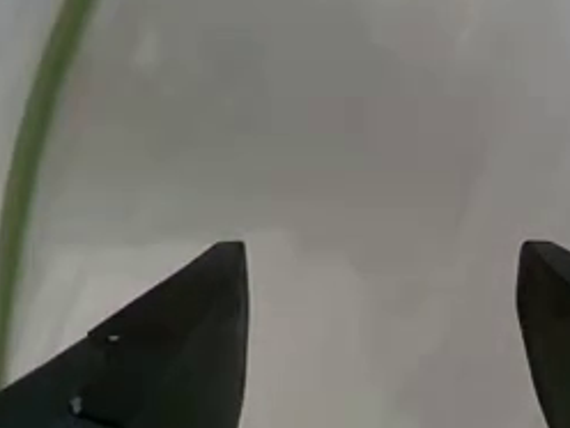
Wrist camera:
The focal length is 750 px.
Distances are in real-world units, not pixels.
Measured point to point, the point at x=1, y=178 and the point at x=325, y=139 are 2.5 inches apart.
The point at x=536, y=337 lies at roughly 3.9 inches from the camera.
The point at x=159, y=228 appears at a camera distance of 6.0 inches.
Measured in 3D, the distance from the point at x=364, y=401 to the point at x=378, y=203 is 1.7 inches.
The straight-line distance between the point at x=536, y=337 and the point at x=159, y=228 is 3.1 inches.
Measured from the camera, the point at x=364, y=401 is 6.4 inches away.
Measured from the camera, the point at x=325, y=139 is 5.8 inches away.
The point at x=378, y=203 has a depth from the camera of 5.9 inches.
